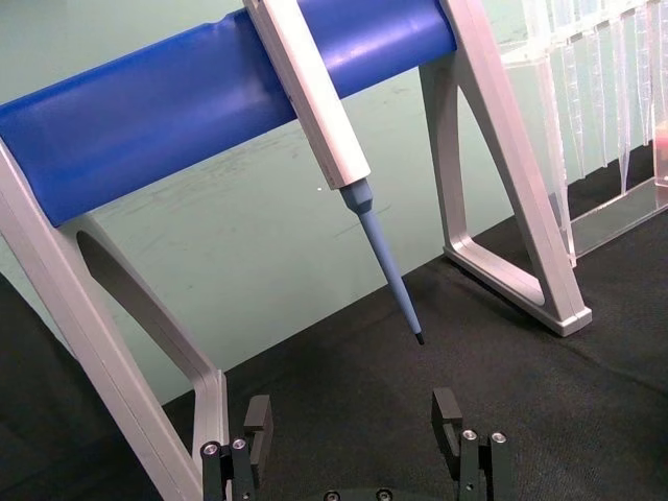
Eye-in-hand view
depth of pixel (x=448, y=327) ... 347 mm
depth of pixel (x=210, y=63) ... 236 mm
depth of pixel (x=493, y=457) ... 137 mm
depth of pixel (x=30, y=247) ... 225 mm
